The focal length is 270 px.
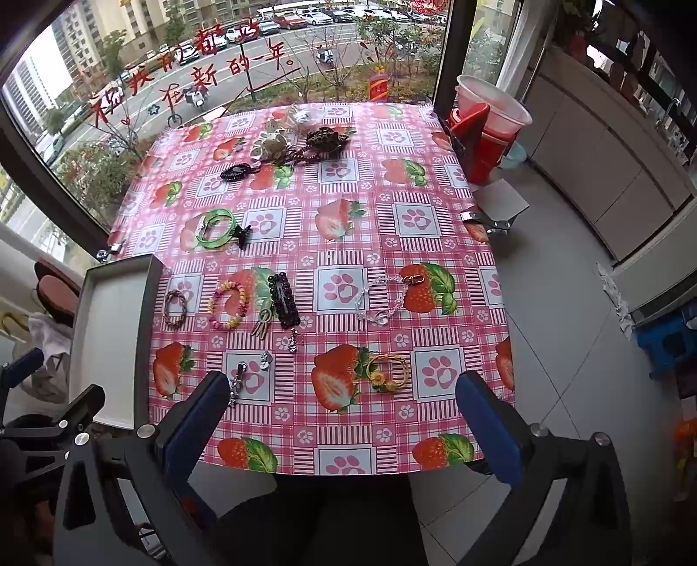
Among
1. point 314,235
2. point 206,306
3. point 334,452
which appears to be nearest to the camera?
point 334,452

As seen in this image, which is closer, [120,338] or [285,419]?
[285,419]

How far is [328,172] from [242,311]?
0.987ft

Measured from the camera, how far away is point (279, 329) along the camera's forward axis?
35.7 cm

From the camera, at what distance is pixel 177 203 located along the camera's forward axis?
460mm

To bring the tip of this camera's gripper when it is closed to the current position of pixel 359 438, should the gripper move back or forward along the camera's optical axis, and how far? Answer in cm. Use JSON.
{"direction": "forward", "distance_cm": 17.2}

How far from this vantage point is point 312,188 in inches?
17.90

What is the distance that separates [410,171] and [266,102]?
0.655 metres

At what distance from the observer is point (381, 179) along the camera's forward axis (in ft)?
1.501

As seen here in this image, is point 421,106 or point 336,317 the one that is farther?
point 421,106

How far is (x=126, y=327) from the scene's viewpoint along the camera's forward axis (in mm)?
355

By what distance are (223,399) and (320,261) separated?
1.010 feet

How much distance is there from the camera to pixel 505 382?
0.316 meters

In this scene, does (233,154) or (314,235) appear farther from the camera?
(233,154)

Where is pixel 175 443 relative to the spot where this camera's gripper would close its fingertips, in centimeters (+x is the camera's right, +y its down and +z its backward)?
(-5.5, 1.1, 6.4)

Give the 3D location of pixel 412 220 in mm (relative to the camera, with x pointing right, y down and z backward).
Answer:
(118, -128, -421)

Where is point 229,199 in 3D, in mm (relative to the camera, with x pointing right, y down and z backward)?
(-212, -187, -453)

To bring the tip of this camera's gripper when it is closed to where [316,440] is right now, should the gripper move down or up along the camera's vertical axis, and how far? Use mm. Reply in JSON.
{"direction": "down", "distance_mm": 143}

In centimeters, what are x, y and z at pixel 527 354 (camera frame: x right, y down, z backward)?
(76.1, 23.1, -88.5)

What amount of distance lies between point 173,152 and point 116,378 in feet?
1.893

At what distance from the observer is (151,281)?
36.6cm

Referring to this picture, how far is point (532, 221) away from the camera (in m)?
1.130

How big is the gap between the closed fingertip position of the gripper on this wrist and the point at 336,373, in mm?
213

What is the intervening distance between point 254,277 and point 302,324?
10.5cm

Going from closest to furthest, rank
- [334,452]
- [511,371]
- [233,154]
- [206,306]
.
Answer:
[334,452]
[511,371]
[206,306]
[233,154]

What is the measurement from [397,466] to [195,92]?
1.037 meters

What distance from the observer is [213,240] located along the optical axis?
0.418 m
